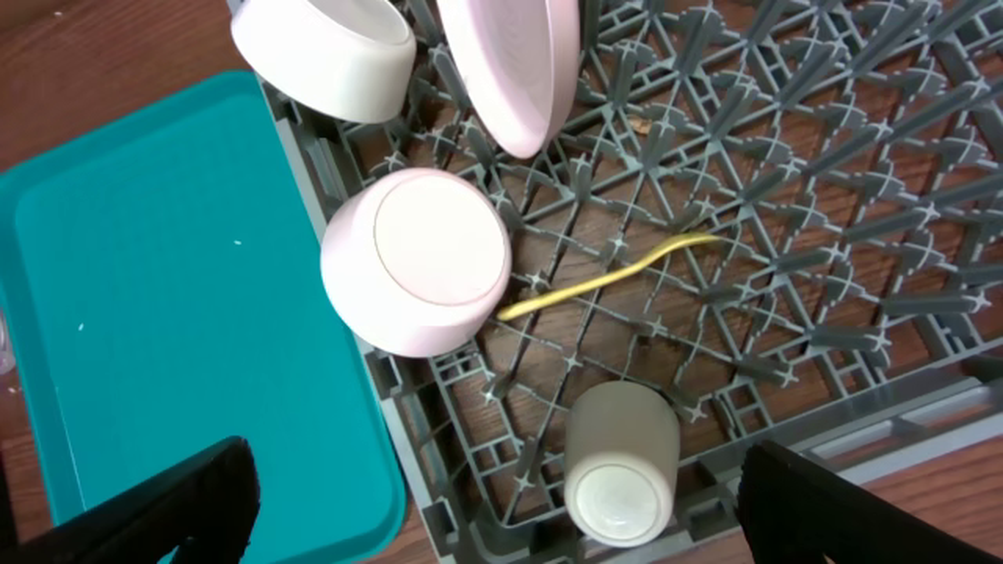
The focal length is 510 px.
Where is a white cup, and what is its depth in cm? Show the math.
Location: (329, 47)
Edges: (248, 61), (412, 61)
Apparent size = 412 - 248 = 164 px
Actual size ≈ 10.1 cm
Depth = focal length · actual size / apparent size = 510 · 10.1 / 164 = 31.4 cm
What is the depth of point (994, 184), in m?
0.286
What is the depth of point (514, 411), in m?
0.384
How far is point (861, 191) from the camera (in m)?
0.351
